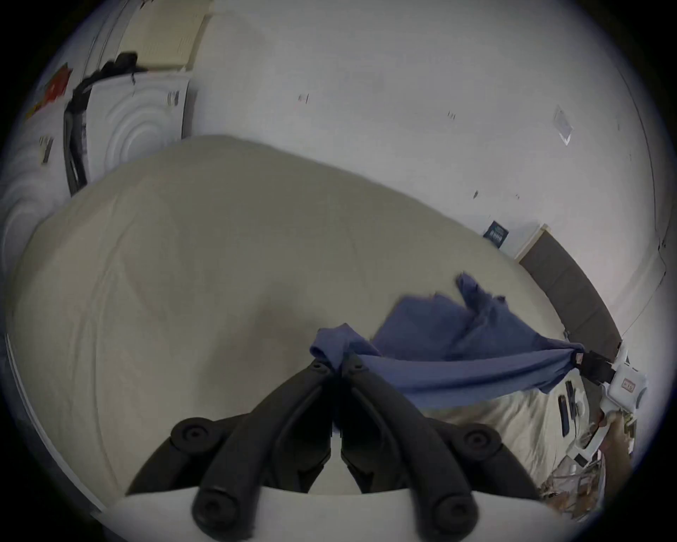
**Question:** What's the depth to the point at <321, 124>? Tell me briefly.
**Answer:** Estimated at 0.747 metres.

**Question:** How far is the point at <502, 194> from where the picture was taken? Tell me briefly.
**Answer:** 0.822 metres from the camera.

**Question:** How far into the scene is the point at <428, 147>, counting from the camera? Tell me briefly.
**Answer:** It's 0.757 metres away.

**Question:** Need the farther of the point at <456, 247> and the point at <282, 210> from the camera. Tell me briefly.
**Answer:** The point at <456, 247> is the more distant one.

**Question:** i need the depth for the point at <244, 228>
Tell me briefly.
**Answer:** Estimated at 0.308 metres.

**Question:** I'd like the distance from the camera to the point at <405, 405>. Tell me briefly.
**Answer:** That's 0.062 metres.

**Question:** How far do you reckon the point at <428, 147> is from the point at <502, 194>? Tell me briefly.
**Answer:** Roughly 0.524 metres.

